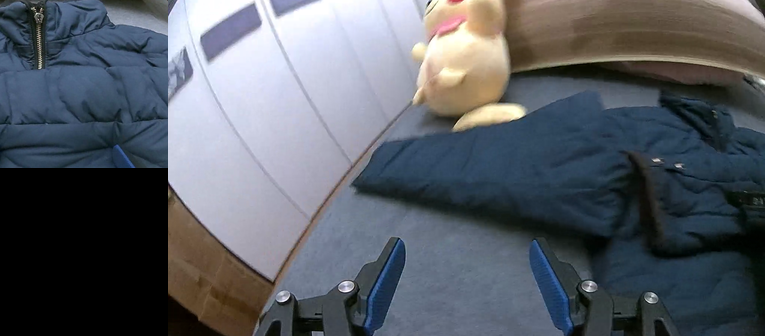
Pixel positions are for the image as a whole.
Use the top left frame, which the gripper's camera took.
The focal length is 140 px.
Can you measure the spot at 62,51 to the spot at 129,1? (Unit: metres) 0.334 m
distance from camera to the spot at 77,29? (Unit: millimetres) 161 mm
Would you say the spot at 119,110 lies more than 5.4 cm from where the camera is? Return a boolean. True
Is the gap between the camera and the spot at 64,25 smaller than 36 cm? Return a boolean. True
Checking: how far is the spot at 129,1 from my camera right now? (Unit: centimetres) 34.6 cm
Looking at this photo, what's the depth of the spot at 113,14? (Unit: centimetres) 26.1 cm
